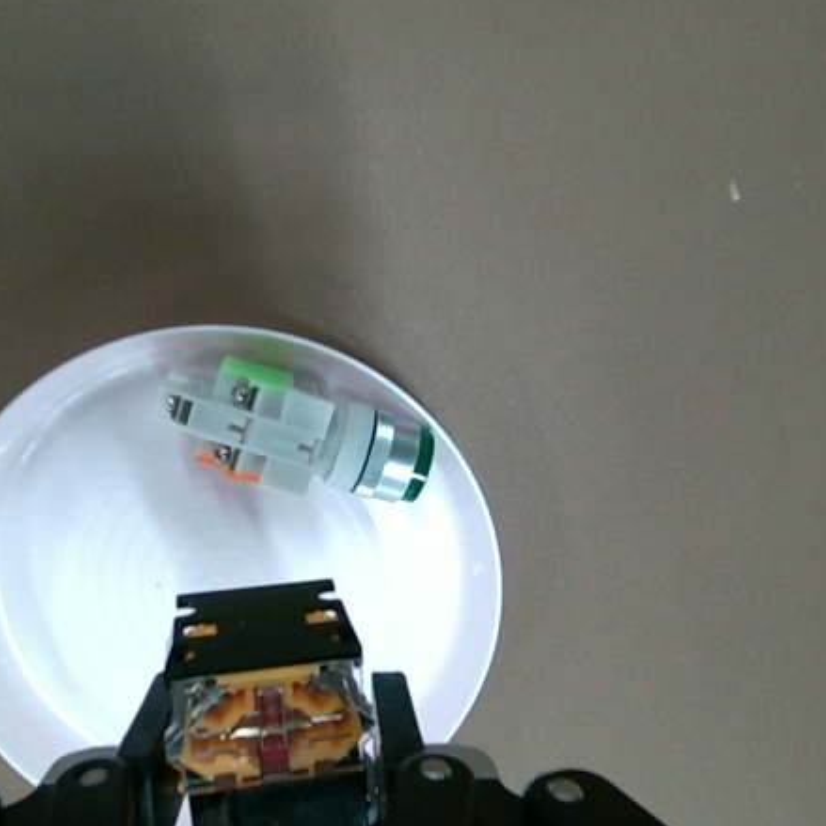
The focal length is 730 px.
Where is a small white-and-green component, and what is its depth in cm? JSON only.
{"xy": [271, 429], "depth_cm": 20.4}
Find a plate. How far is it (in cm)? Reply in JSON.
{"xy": [83, 516], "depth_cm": 24.3}
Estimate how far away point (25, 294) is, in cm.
22.6
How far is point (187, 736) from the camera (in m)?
0.12
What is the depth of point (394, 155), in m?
0.22
